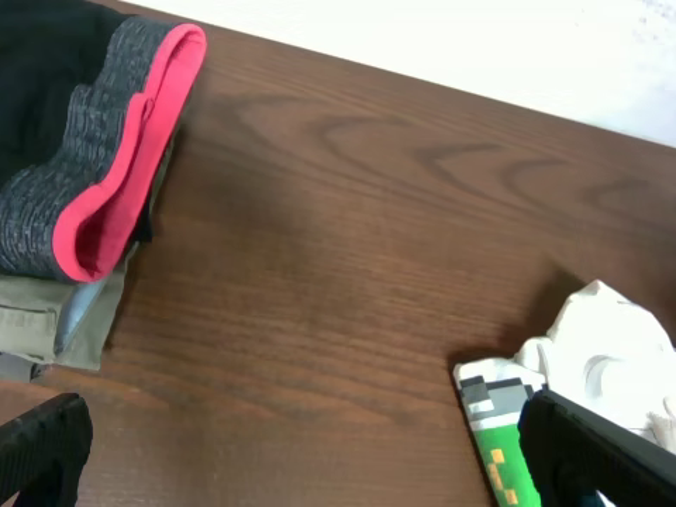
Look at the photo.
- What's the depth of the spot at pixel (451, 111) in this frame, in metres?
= 0.500
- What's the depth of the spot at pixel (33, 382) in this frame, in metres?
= 0.274
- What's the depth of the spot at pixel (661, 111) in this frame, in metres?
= 0.554
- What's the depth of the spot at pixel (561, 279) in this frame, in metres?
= 0.458
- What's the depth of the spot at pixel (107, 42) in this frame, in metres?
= 0.297
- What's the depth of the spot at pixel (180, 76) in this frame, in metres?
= 0.308
